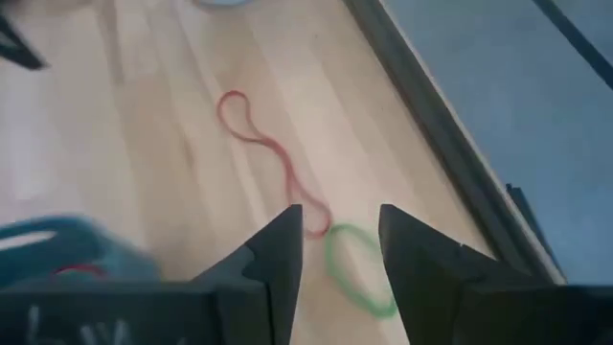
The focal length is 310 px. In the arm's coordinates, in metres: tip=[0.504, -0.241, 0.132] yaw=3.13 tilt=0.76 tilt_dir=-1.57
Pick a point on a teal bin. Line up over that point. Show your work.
Teal bin: pixel (56, 248)
Where the gripper would land: (322, 267)
Gap right in the image ≈ -0.177 m
Gap up in the image ≈ 0.006 m
Image right, in the arm's axes = (cos(yaw), sin(yaw)) = (cos(3.13), sin(3.13)) = (-1.000, 0.012)
Image up, in the arm's axes = (-sin(yaw), cos(yaw)) = (-0.012, -1.000)
Move = gap right * image right + gap up * image up = -0.177 * (-1.000, 0.012) + 0.006 * (-0.012, -1.000) = (0.177, -0.008) m
New position = tip + move = (0.504, -0.241) + (0.177, -0.008) = (0.681, -0.249) m
Length of the move = sqrt(0.177^2 + (-0.008)^2) = 0.177 m
Lined up already (within 0.02 m)? 0.177 >= 0.02, so no
